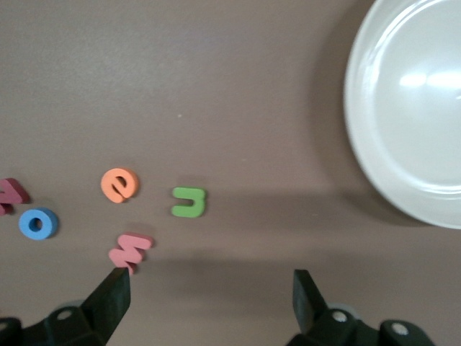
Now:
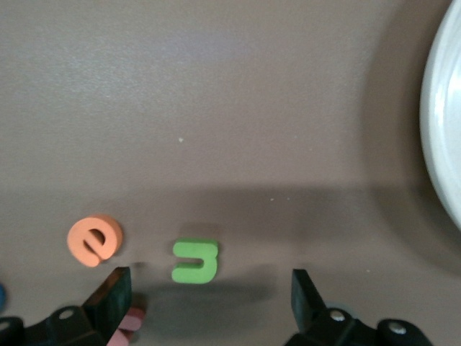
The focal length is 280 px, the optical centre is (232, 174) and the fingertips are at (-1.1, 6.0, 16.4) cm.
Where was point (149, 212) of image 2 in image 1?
[157, 166]
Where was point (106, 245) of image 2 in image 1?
[127, 188]
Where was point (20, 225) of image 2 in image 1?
[68, 173]
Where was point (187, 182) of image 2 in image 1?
[184, 146]
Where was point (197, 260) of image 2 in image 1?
[189, 200]
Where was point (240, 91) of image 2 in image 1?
[222, 81]
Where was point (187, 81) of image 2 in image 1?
[184, 74]
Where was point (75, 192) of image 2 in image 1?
[107, 151]
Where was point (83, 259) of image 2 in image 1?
[111, 197]
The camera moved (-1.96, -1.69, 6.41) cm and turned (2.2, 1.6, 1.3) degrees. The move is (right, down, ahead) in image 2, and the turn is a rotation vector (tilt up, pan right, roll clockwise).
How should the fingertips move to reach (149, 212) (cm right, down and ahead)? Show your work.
In image 1: (157, 166)
Lens distortion: small
Without the rotation = (157, 166) rotated by (-2.2, -1.6, -1.3) degrees = (149, 179)
Shift in y = 179 - 212 = -33 px
Pixels from centre = 179 - 174 = 5 px
Depth = (focal length · move down - pixels from centre · move ahead) / shift = (280 · (-1.69) - 5 · 6.41) / (-33) = (-473.2 - 32.05) / (-33) = -505.25 / (-33) = 15.3 cm
Right of the camera = (x - centre x) · depth / focal length = (149 - 232) · 15.3 / 280 = -4.5 cm
Down from the camera = (y - centre y) · depth / focal length = (212 - 174) · 15.3 / 280 = 2.1 cm
From the fingertips = (right, down, depth) - fingertips = (-4.5, 2.1, 15.3) - (-1.1, 6.0, 16.4) = (-3.4, -3.9, -1.1) cm
Between the fingers? no
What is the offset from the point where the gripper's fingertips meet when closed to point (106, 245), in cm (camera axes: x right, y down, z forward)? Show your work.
In image 1: (127, 188)
Lens distortion: small
Without the rotation = (127, 188) rotated by (-2.2, -1.6, -1.3) degrees = (118, 202)
Shift in y = 202 - 245 = -43 px
Pixels from centre = 202 - 174 = 28 px
Depth = (focal length · move down - pixels from centre · move ahead) / shift = (280 · (-1.69) - 28 · 6.41) / (-43) = (-473.2 - 179.48) / (-43) = -652.68 / (-43) = 15.2 cm
Right of the camera = (x - centre x) · depth / focal length = (106 - 232) · 15.2 / 280 = -6.8 cm
Down from the camera = (y - centre y) · depth / focal length = (245 - 174) · 15.2 / 280 = 3.9 cm
From the fingertips = (right, down, depth) - fingertips = (-6.8, 3.9, 15.2) - (-1.1, 6.0, 16.4) = (-5.7, -2.1, -1.2) cm
Between the fingers? no
